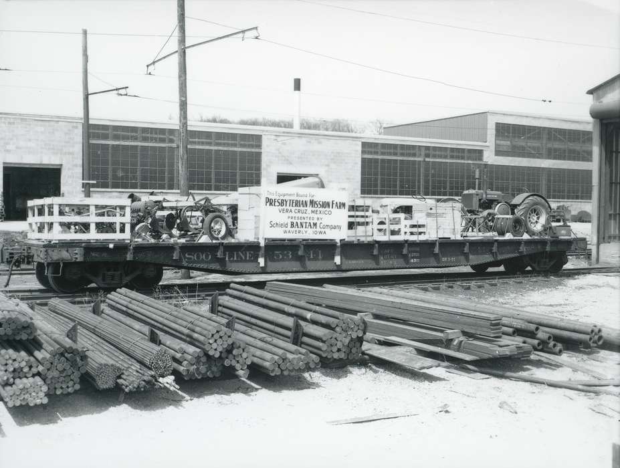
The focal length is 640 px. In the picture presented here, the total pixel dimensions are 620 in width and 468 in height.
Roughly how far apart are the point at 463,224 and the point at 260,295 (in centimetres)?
1086

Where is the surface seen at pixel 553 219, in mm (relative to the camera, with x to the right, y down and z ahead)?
(8027, -474, 21000)

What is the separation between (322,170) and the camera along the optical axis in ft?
134

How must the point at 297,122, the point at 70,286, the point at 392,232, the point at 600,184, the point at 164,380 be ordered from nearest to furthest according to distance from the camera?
the point at 164,380 → the point at 70,286 → the point at 392,232 → the point at 600,184 → the point at 297,122

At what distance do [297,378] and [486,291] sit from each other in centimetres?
881

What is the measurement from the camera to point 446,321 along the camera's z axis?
855cm

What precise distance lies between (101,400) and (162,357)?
30.1 inches

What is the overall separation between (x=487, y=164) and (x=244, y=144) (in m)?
19.1

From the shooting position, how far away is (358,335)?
8.05m

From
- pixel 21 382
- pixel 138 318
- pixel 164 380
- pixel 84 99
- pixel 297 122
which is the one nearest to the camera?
pixel 21 382

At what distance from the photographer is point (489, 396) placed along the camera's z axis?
7.13 metres

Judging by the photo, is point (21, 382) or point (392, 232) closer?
point (21, 382)

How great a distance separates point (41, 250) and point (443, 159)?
122ft

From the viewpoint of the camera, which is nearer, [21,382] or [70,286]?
[21,382]

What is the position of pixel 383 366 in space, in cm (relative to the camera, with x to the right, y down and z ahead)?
(96, 173, 834)

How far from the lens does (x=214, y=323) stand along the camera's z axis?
24.5 ft

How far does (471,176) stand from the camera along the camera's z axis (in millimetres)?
46688

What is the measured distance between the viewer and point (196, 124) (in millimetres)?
36688

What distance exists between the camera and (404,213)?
1731 centimetres

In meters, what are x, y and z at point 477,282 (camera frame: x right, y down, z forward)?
(4.38, 1.27, 16.69)

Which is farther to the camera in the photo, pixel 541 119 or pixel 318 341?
pixel 541 119

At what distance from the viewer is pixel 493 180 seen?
48.5 m

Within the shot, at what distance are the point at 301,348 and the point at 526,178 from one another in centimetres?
4565
